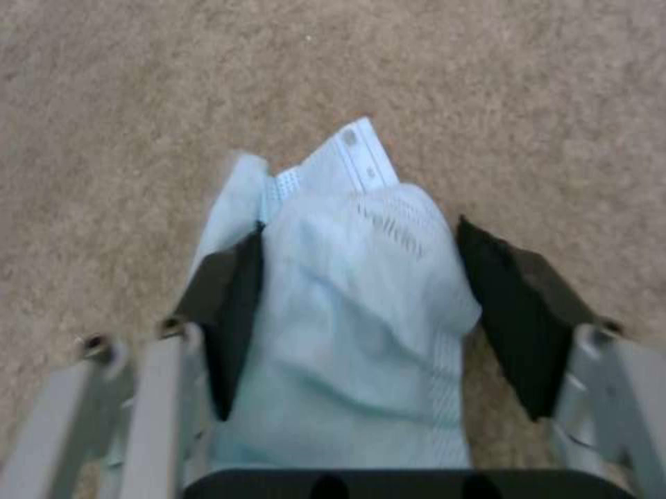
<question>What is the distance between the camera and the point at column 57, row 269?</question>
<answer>It's roughly 16 centimetres from the lens.</answer>
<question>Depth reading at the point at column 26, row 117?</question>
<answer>The depth is 19 centimetres.</answer>
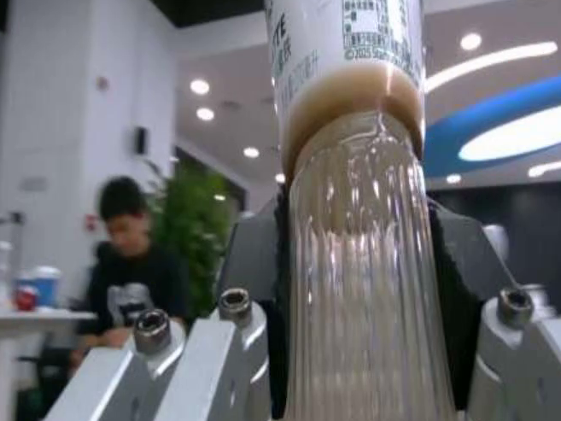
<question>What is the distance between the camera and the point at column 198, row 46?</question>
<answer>It's roughly 422 centimetres from the lens.</answer>
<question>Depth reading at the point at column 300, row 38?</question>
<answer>The depth is 13 centimetres.</answer>
